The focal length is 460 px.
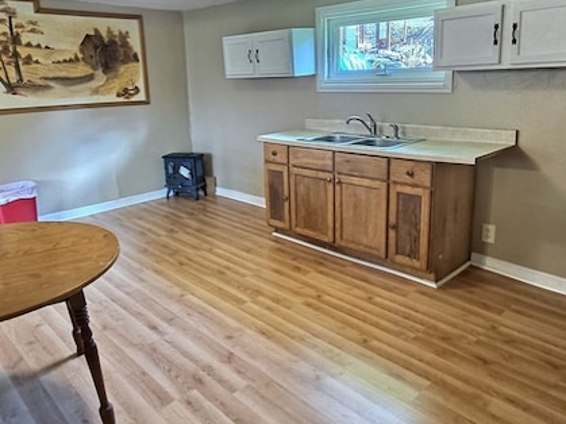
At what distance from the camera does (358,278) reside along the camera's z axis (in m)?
3.28

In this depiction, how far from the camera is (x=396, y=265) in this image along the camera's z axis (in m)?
3.30

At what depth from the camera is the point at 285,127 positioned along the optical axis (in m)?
4.57

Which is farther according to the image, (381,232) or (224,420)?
(381,232)

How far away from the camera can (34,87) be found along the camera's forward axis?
4287mm

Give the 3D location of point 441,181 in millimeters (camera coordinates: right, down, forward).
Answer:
(1012, -200, 2954)

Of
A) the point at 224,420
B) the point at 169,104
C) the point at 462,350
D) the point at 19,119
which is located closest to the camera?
the point at 224,420

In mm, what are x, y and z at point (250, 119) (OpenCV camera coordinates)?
(-356, -1013, 4919)

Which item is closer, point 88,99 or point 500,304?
point 500,304

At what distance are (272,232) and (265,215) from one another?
0.34m

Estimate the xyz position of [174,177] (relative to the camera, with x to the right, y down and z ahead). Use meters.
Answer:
(-1.28, -0.41, 5.36)

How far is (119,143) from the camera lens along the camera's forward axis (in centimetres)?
503

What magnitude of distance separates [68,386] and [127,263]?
4.80ft

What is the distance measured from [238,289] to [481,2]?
2514mm

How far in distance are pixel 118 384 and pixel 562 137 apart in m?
2.87

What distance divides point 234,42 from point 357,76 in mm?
1365

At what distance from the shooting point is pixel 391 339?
2562 millimetres

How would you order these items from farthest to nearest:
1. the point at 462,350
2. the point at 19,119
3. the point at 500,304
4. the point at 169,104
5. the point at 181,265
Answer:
the point at 169,104 → the point at 19,119 → the point at 181,265 → the point at 500,304 → the point at 462,350

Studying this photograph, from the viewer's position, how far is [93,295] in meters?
3.12

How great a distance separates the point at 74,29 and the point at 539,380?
4.73 m

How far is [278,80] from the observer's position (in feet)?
14.8

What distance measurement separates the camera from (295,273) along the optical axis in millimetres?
3394

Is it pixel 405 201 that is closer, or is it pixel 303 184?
pixel 405 201
